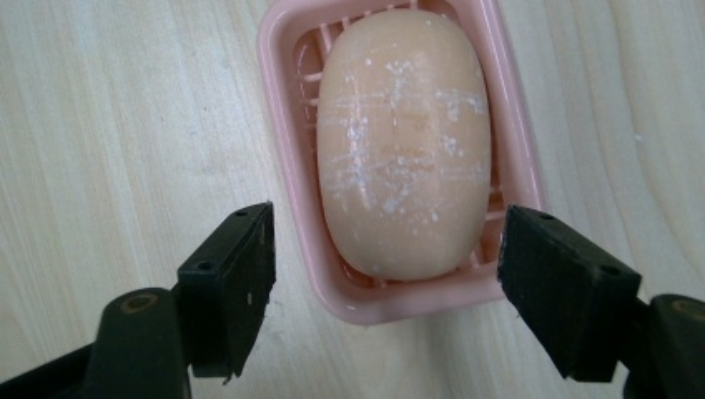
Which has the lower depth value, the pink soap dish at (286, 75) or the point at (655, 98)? The pink soap dish at (286, 75).
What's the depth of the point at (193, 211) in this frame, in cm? 16.4 cm.
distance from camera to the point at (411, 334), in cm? 15.8 cm.
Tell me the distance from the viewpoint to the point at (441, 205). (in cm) 11.2 cm.
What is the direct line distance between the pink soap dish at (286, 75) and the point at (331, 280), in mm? 73 mm.
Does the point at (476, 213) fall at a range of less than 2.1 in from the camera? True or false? False.
